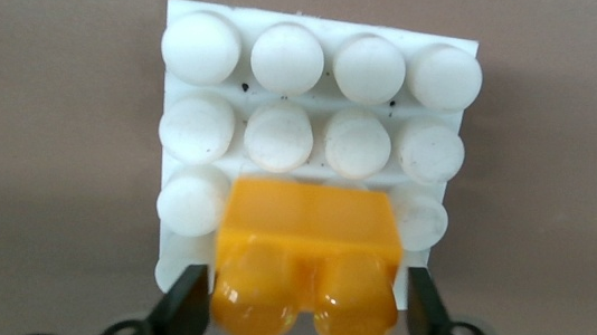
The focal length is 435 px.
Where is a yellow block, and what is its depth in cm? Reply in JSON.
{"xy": [306, 262], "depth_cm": 14.6}
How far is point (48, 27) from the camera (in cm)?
16.9
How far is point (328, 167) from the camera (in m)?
0.188
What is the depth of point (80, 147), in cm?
18.5
